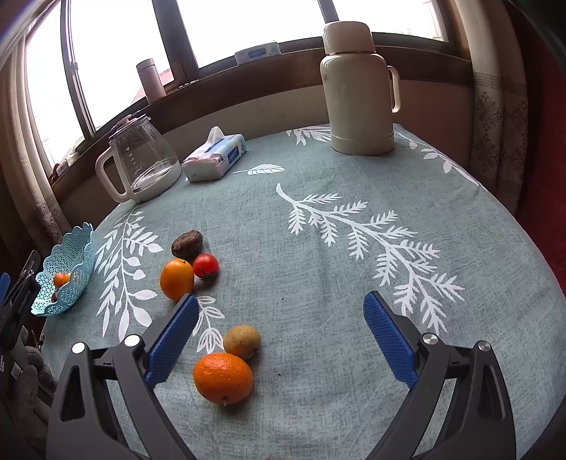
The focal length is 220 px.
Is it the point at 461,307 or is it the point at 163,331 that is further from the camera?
the point at 461,307

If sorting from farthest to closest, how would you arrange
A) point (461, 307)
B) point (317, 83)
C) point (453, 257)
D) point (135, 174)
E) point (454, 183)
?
1. point (317, 83)
2. point (135, 174)
3. point (454, 183)
4. point (453, 257)
5. point (461, 307)

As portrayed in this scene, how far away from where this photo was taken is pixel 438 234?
0.180 metres

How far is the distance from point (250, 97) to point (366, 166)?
42.5cm

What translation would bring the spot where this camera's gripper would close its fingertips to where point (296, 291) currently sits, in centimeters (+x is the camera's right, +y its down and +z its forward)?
(1.2, 1.3, 5.1)

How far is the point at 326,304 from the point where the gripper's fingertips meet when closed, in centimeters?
5.4

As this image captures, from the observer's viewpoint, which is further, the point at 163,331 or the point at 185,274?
the point at 185,274

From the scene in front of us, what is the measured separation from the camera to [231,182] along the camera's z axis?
360 millimetres

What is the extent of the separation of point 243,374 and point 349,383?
0.069 m

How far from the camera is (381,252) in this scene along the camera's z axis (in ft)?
0.614

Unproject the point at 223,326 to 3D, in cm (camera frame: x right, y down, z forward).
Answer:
(-5.0, 7.9, 17.1)

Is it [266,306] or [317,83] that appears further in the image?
[317,83]

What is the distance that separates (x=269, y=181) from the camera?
0.325 meters

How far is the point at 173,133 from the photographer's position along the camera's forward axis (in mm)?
575

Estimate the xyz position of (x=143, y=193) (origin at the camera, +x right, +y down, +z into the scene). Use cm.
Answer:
(-32.5, -9.5, 43.4)

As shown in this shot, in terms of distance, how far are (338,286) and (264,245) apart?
0.094 metres

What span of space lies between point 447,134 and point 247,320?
87.3 cm

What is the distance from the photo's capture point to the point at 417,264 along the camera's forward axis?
0.537ft

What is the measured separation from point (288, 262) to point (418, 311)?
0.416 feet

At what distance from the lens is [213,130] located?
449mm

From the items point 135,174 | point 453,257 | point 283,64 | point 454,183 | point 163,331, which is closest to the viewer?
point 163,331

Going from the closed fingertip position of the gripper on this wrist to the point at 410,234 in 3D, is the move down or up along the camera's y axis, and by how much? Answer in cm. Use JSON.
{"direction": "up", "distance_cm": 3.6}

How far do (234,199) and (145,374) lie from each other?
27.9 cm

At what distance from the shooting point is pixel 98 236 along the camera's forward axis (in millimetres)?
366

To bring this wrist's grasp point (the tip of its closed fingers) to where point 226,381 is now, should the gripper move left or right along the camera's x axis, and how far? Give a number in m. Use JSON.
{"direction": "left", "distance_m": 0.034}

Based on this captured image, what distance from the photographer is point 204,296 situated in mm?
200

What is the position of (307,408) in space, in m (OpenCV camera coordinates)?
(0.017, 0.113, 0.106)
